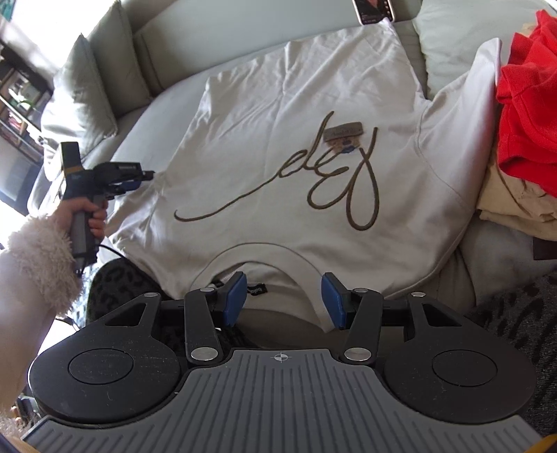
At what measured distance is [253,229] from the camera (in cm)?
32.1

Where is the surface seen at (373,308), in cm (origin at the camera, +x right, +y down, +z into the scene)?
(2.9, 2.8, 8.0)

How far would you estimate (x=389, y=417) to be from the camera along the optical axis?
37 mm

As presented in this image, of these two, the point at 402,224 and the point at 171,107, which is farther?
the point at 171,107

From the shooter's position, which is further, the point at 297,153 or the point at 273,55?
the point at 273,55

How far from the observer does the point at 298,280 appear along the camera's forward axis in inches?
10.27

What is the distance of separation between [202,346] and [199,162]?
437 millimetres

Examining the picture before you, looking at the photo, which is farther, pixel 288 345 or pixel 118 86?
pixel 118 86

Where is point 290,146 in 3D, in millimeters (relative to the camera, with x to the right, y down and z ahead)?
(9, -114, 367)

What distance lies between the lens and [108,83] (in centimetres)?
72.3

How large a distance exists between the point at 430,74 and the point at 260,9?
0.442 m

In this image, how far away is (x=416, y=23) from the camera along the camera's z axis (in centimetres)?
37.8

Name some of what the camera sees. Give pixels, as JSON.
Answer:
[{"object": "fluffy cream cuff", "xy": [42, 258]}]

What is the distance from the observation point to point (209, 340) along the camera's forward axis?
0.208ft

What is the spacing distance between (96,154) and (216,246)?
32.47 inches

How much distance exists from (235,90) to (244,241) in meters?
0.388

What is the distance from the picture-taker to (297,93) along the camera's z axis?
16.75 inches

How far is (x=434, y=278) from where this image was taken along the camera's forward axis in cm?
20.7
